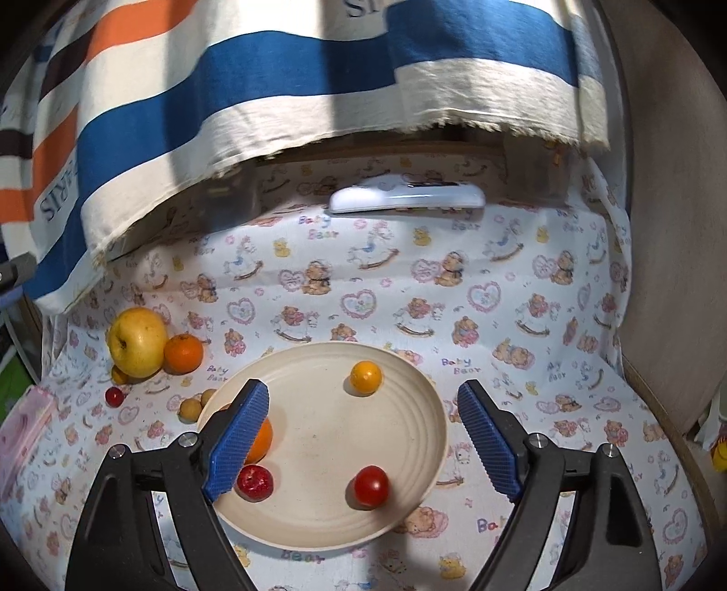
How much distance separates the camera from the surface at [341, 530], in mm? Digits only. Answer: 129
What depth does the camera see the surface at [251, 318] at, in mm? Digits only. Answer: 294
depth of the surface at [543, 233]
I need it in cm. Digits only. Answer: 23.7
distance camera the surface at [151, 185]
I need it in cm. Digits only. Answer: 17.4
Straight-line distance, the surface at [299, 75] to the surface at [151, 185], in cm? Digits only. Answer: 15.8
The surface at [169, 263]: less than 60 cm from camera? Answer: Yes.
